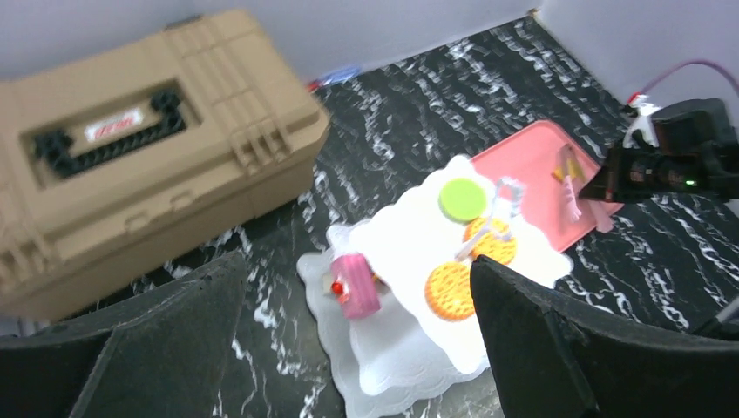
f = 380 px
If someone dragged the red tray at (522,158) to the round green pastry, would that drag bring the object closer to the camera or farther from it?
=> Closer.
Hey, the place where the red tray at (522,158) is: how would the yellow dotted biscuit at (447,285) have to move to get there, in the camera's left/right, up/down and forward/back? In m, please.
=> Right 0.231 m, up 0.162 m and forward 0.395 m.
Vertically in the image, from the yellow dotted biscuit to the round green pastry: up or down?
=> Up.
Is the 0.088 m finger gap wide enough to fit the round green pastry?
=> Yes.
